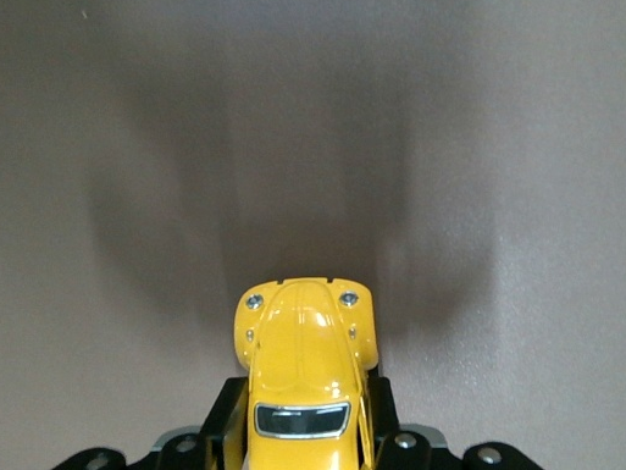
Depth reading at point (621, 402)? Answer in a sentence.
I'd estimate 15.3cm.
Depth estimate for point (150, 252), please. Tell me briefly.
Approximately 17.0cm.
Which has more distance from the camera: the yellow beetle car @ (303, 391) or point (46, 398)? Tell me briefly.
point (46, 398)
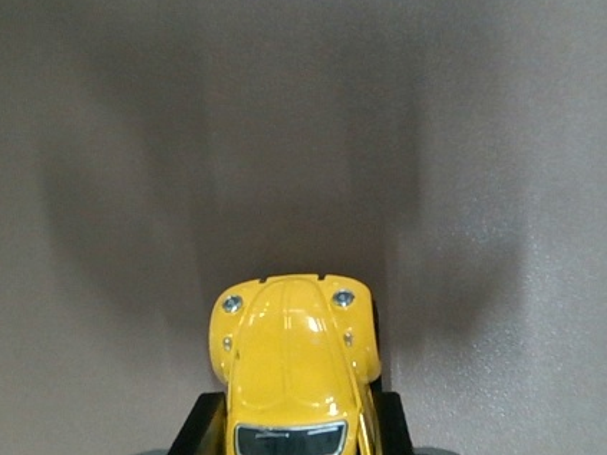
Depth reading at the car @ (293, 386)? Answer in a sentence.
I'd estimate 13.6cm.
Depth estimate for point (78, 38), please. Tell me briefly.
Approximately 16.1cm.
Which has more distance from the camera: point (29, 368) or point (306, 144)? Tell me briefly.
point (29, 368)
